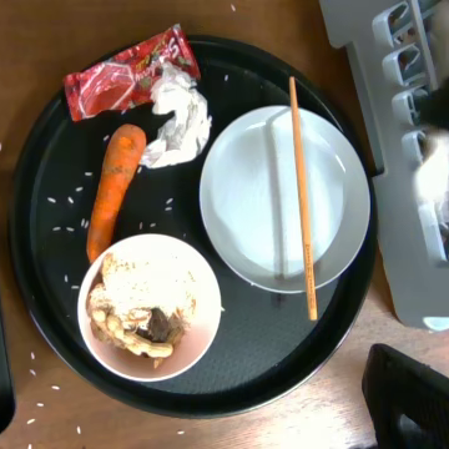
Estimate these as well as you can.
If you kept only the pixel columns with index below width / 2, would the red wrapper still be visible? yes
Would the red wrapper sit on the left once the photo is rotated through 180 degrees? no
